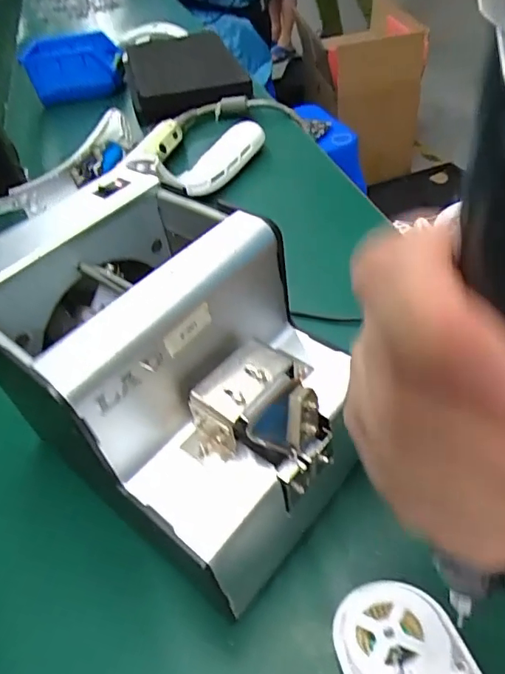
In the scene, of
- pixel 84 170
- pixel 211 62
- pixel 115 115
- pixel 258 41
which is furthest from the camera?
pixel 258 41

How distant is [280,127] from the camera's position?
63.4 centimetres

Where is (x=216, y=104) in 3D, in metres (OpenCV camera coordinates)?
(-0.048, -0.310, 0.666)

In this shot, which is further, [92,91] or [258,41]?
[258,41]

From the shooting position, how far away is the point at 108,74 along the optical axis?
2.515 ft

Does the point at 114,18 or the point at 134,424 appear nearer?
the point at 134,424

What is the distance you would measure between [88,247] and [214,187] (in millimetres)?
294

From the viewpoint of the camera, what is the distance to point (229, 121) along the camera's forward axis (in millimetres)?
681

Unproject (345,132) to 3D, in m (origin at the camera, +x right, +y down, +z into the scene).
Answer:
(0.233, -0.509, 1.245)

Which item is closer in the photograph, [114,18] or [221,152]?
[221,152]

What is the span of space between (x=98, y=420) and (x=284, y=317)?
0.394 feet

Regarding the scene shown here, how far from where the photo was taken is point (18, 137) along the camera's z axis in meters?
0.814

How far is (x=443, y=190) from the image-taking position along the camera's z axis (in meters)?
1.880

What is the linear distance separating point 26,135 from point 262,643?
0.818 meters

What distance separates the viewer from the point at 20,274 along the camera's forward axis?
9.36 inches

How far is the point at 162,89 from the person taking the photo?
2.645 feet

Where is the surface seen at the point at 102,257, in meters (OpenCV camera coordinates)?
(-0.081, -0.043, 0.268)

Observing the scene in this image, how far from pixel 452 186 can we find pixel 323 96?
624 millimetres

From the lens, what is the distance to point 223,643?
248 mm

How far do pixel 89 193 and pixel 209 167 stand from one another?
0.287 meters

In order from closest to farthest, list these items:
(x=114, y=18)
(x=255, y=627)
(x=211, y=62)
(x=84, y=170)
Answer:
(x=255, y=627) → (x=84, y=170) → (x=211, y=62) → (x=114, y=18)

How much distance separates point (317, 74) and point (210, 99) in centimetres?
151.4

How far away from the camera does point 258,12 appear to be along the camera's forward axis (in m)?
1.608
